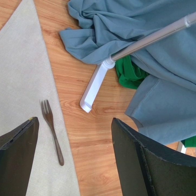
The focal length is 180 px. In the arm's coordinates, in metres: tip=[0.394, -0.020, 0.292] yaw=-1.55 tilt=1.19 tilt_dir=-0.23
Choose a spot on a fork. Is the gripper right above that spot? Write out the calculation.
Fork: at (52, 132)
Going straight down, the gripper lands at: (7, 134)
Offset right in the picture ≈ 0.106 m
Offset up in the picture ≈ 0.007 m
Picture right, in the arm's axes = (cos(yaw), sin(yaw)) = (cos(-1.55), sin(-1.55)) = (0.021, -1.000)
Picture up, in the arm's axes = (-sin(yaw), cos(yaw)) = (1.000, 0.021)
Move = offset right × picture right + offset up × picture up = 0.106 × (0.021, -1.000) + 0.007 × (1.000, 0.021) = (0.009, -0.106) m
Target = tip + move = (0.394, -0.020) + (0.009, -0.106) = (0.403, -0.126) m
Length of the move = √(0.009² + (-0.106)²) = 0.106 m
Lined up (within 0.02 m)? 0.106 ≥ 0.02, so no
